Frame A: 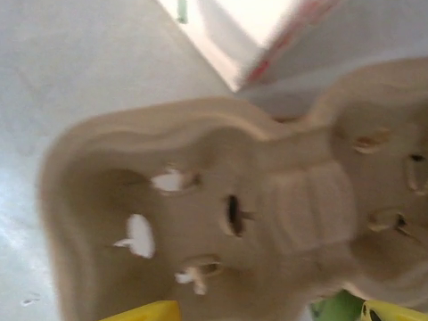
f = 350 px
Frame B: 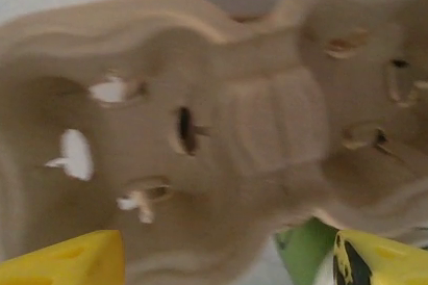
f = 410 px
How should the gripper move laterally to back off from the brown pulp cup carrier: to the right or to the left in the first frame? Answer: left
